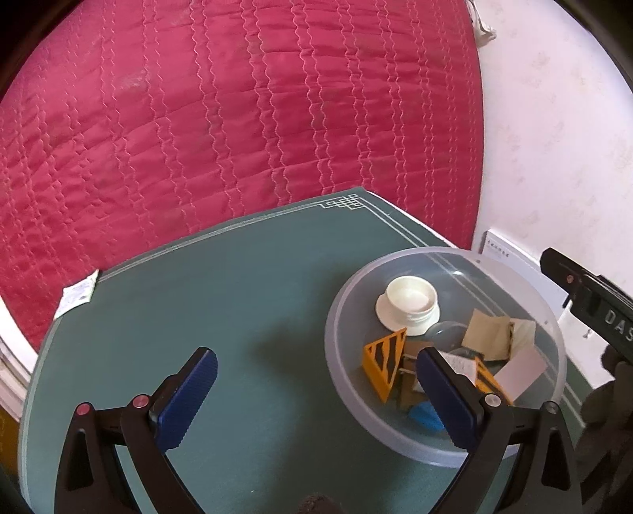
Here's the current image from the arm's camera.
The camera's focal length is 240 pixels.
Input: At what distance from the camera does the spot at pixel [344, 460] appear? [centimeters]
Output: It's about 13.6 centimeters away.
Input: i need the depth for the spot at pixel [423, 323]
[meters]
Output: Somewhere near 0.210 meters.
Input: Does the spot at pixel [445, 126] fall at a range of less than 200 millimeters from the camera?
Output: no
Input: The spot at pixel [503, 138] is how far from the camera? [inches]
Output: Estimated at 20.3 inches.
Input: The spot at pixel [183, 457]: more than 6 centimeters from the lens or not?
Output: yes
